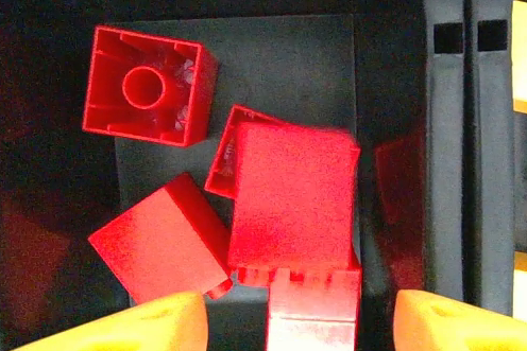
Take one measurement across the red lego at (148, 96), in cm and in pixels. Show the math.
True size ≈ 3.1 cm
Opposite edges: (141, 139), (158, 36)
Size in the image = √((158 − 141)² + (139 − 36)²) = 104 px
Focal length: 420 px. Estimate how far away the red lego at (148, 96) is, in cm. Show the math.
Depth = focal length × true size ÷ size in the image = 420 × 3.1 ÷ 104 = 12.5 cm
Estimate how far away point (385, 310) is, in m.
0.136
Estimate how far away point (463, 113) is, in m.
0.097
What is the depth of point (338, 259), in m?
0.135
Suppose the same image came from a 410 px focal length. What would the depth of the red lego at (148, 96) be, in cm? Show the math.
Depth = focal length × true size ÷ size in the image = 410 × 3.1 ÷ 104 = 12.2 cm
